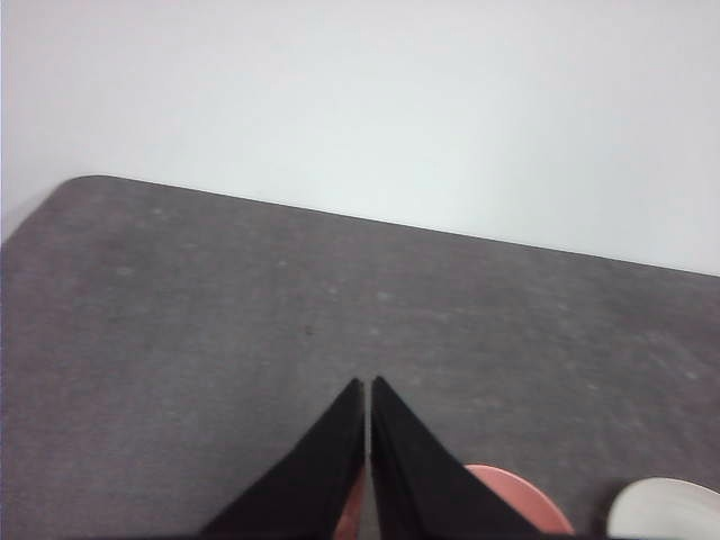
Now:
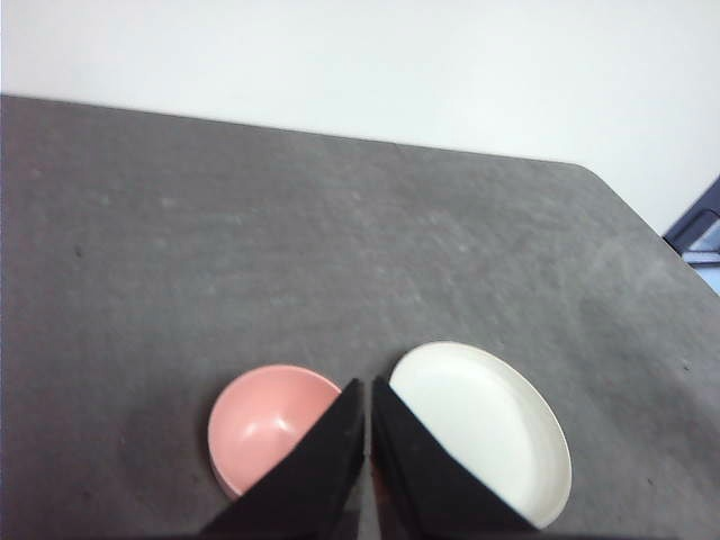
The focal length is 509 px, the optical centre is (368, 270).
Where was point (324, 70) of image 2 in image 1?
[535, 185]
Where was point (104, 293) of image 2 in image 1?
[325, 369]
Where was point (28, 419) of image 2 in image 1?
[254, 474]
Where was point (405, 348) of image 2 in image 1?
[626, 479]
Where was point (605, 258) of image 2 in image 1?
out of view
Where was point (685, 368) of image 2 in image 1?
out of view
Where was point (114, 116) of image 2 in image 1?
[344, 222]
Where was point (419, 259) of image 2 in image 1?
[638, 381]
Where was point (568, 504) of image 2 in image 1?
out of view
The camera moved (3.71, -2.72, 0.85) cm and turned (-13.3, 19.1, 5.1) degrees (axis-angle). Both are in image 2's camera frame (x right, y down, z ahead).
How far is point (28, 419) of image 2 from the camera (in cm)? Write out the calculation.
Same point in image 1: (254, 474)
Lens distortion: small
Corrected for the turn = (254, 474) rotated by (13.3, -19.1, -5.1) degrees = (85, 381)
Disparity in x = 85 − 28 = 57 px
Pixels from centre = 85 − 368 = -283 px
Depth = (focal length × move right − pixels from centre × move ahead) / disparity = (509 × 3.71 − (-283) × 0.85) / 57 = (1888.39 − (-240.55)) / 57 = 2128.94 / 57 = 37.3 cm
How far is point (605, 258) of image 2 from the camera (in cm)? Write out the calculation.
Same point in image 1: out of view, so can't triangulate
Depth ≈ 91.8 cm
